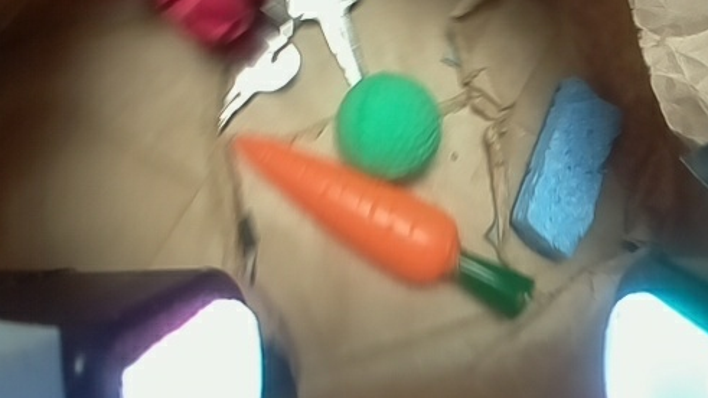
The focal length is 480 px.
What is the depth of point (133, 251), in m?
0.179
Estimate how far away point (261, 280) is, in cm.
18.5
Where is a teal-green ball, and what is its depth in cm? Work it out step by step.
Position in the image: (388, 126)
Opposite edges: (339, 109), (438, 142)
Size in the image = √((438 − 339)² + (142 − 109)²) = 104 px
True size ≈ 3.9 cm
Distance from the camera = focal length × true size / size in the image = 480 × 3.9 / 104 = 18.0 cm
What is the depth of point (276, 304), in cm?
18.4
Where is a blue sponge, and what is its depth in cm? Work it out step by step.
Position in the image: (570, 167)
Opposite edges: (539, 251), (596, 94)
Size in the image = √((596 − 539)² + (251 − 94)²) = 167 px
True size ≈ 7.0 cm
Distance from the camera = focal length × true size / size in the image = 480 × 7.0 / 167 = 20.1 cm
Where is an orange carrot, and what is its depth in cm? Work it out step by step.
Position in the image: (351, 205)
Opposite edges: (234, 138), (457, 266)
Size in the image = √((457 − 234)² + (266 − 138)²) = 257 px
True size ≈ 10.3 cm
Distance from the camera = focal length × true size / size in the image = 480 × 10.3 / 257 = 19.2 cm
